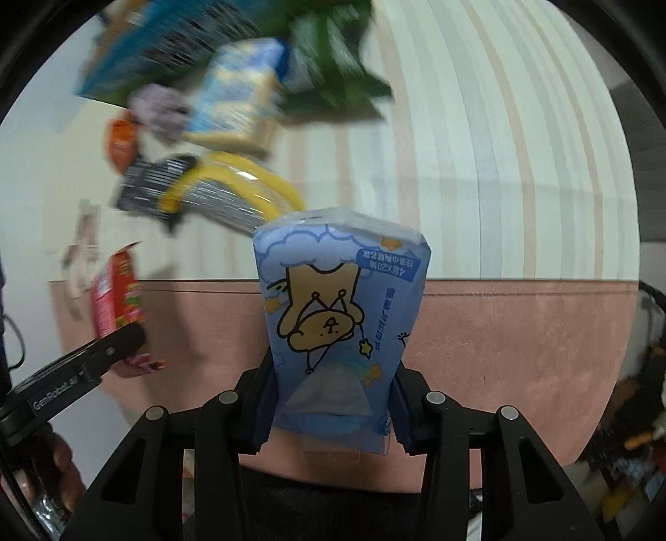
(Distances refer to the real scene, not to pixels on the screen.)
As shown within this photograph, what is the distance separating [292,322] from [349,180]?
0.10 metres

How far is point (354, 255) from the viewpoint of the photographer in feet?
0.26

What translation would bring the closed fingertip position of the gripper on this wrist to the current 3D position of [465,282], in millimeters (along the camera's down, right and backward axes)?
(-36, 78, -8)

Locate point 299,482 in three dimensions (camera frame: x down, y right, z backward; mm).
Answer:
(195, -32, -194)

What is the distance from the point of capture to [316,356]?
0.09 metres

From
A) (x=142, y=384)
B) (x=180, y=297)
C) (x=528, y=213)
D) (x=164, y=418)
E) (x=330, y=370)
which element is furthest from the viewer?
(x=142, y=384)

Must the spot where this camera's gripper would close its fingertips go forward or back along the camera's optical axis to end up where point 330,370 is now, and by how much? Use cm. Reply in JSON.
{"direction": "back", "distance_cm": 3.4}

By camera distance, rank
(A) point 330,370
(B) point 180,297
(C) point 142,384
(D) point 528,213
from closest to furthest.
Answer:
1. (A) point 330,370
2. (D) point 528,213
3. (B) point 180,297
4. (C) point 142,384

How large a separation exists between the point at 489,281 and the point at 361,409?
105 millimetres

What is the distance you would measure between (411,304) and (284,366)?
5.3 centimetres

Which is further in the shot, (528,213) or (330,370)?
(528,213)

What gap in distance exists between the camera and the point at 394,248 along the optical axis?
0.08 metres

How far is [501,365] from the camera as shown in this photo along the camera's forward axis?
0.14 m

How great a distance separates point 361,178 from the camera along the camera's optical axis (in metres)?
0.14

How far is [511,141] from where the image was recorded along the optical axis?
0.375 feet

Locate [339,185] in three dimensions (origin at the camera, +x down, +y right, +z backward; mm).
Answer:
(-58, 5, -147)

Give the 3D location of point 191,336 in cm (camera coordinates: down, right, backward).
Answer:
(4.8, -12.3, -19.9)

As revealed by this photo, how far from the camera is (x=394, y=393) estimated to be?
0.09 m

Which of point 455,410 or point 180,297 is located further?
point 180,297

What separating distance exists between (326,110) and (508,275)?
0.507 feet

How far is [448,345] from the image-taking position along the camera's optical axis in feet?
0.48

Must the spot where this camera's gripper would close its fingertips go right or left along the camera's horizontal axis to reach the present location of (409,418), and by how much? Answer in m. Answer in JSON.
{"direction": "right", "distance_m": 0.025}

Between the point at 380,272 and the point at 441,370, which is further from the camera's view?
the point at 441,370

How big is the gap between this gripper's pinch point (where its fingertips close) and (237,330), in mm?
90

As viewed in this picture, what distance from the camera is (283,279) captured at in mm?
85

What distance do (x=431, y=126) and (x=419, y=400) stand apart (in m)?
0.15
